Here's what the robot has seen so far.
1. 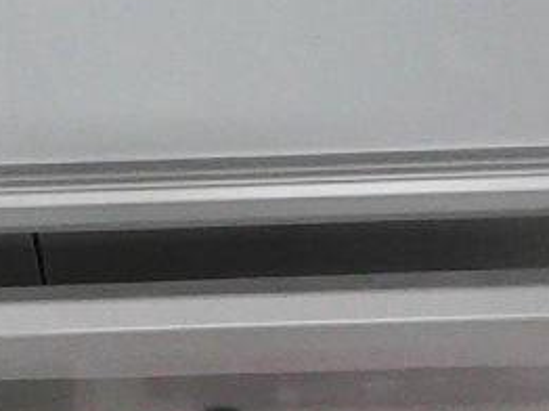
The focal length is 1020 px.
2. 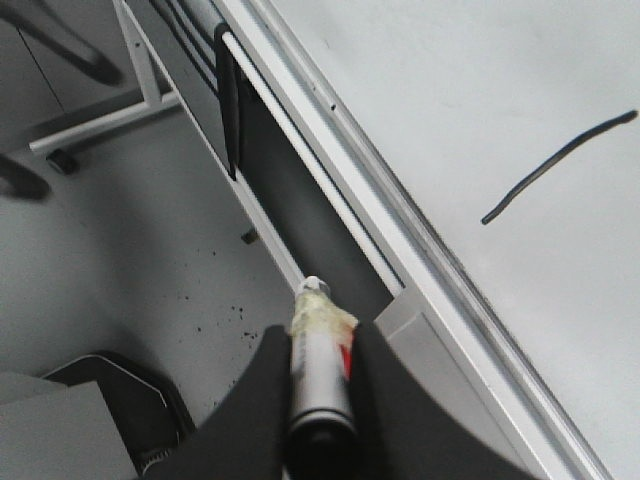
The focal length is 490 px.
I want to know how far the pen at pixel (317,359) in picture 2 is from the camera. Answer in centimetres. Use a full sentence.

Looking through the camera, the pen at pixel (317,359) in picture 2 is about 10.7 centimetres away.

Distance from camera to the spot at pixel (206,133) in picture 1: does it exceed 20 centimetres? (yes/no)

Yes.

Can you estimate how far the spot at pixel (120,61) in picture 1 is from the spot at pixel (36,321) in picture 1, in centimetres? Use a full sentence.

The spot at pixel (36,321) in picture 1 and the spot at pixel (120,61) in picture 1 are 8.8 centimetres apart.

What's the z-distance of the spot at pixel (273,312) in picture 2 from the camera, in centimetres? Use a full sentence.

The camera depth at the spot at pixel (273,312) in picture 2 is 112.4 centimetres.

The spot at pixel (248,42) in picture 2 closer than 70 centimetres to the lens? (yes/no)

Yes.

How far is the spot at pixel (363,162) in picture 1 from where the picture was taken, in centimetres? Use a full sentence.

The depth of the spot at pixel (363,162) in picture 1 is 25.4 centimetres.

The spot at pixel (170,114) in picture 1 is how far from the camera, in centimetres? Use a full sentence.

Measured from the camera, the spot at pixel (170,114) in picture 1 is 24.4 centimetres away.

